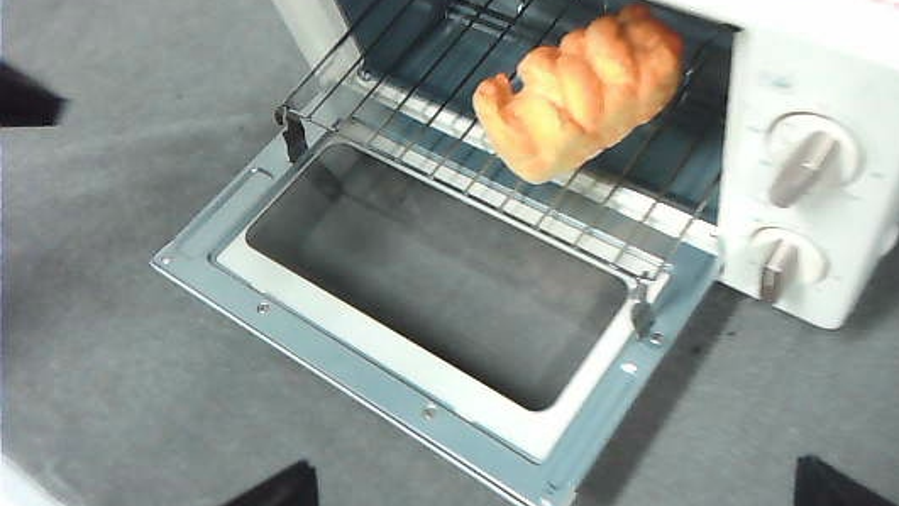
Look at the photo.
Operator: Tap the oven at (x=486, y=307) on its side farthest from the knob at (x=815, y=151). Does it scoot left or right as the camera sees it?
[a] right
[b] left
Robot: [a] right
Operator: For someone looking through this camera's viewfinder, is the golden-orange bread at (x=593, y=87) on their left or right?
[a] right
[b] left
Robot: [a] right
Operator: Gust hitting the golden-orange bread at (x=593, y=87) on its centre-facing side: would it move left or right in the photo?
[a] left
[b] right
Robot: [b] right
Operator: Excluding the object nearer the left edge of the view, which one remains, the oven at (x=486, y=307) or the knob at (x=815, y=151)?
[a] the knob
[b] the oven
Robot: [a] the knob
